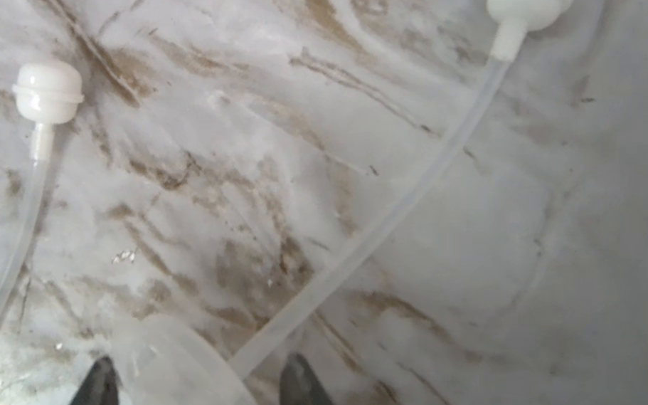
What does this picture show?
Two pale, flexible tubes with rounded white ends lie on a marble-patterned surface, with a translucent piece near dark gripper tips at the bottom.
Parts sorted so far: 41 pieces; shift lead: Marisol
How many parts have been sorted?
41 pieces have been sorted so far.
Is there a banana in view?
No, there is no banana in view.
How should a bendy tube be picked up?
Grip it gently so that the soft tube isn't crushed or kinked.
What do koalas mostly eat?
Koalas mostly eat eucalyptus leaves.
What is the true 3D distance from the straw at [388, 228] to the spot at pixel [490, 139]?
Approx. 3.5 centimetres
